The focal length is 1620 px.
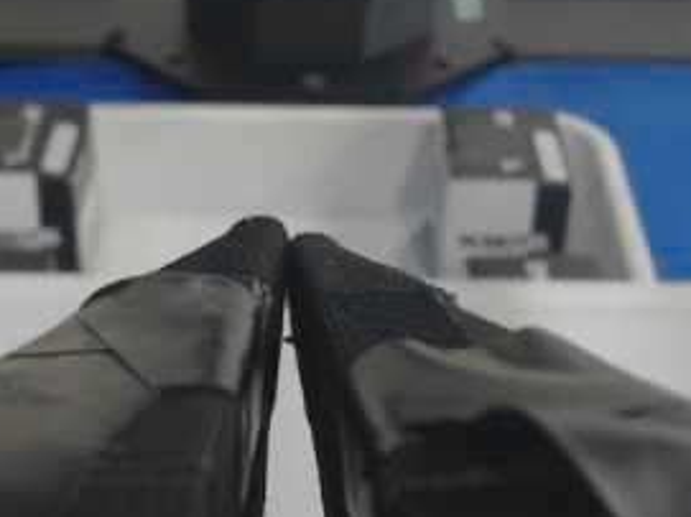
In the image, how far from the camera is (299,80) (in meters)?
0.74

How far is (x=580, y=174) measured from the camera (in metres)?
0.65

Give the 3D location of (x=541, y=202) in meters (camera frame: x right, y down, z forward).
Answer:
(0.074, -0.021, 0.614)

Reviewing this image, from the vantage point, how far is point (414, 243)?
66.0 cm

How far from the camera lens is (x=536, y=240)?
623 millimetres

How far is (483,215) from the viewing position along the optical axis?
2.018ft

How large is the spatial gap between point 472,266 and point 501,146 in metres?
0.07

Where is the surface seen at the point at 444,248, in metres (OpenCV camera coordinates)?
(0.038, -0.004, 0.623)

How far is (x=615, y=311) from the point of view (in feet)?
1.65

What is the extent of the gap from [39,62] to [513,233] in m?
0.27

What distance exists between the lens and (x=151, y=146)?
659 mm

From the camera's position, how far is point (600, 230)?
629mm

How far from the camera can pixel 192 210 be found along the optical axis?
672mm

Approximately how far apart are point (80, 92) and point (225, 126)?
0.11 m

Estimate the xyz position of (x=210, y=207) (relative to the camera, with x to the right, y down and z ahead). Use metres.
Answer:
(-0.056, -0.021, 0.671)
